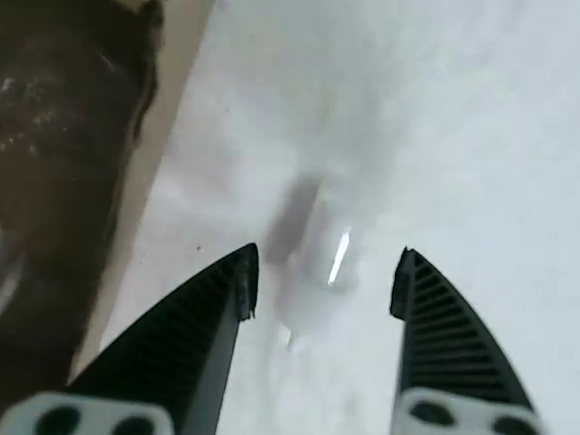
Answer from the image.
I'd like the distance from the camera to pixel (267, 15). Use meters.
It's roughly 0.125 meters from the lens.
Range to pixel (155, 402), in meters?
Maybe 0.083 meters.
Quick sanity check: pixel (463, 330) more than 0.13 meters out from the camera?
No
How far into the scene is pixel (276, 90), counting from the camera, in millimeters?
Pixel (276, 90) sits about 134 millimeters away.
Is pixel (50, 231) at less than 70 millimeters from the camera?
No
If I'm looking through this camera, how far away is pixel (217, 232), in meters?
About 0.154 meters from the camera.
